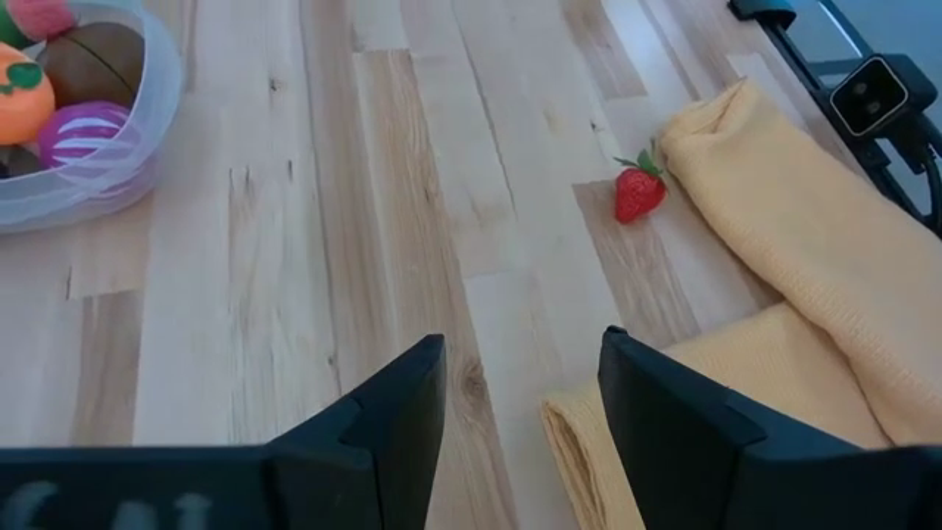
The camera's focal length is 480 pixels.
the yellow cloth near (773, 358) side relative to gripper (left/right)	right
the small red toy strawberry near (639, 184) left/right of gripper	right
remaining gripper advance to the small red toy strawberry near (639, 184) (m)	0.201
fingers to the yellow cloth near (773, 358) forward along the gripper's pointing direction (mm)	138
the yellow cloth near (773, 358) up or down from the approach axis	down
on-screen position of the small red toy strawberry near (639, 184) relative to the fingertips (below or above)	above
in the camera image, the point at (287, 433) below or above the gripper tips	below
